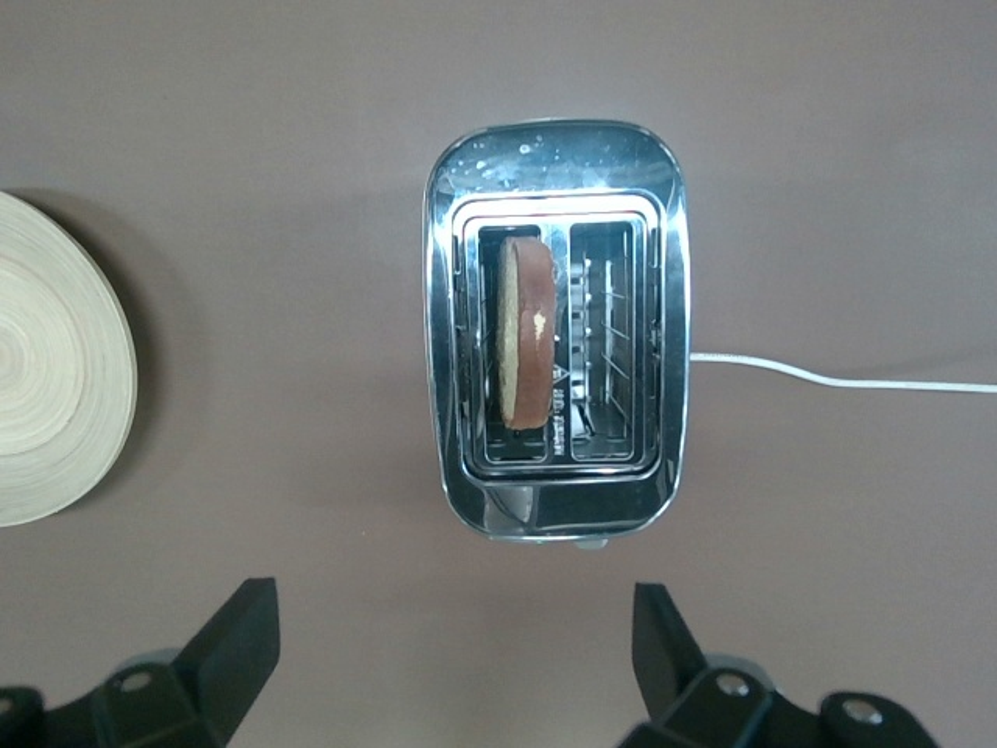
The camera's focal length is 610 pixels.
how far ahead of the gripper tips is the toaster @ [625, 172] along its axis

18.9 cm

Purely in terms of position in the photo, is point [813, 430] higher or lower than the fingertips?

higher

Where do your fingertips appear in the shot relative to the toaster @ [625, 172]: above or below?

below

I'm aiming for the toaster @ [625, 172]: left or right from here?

right

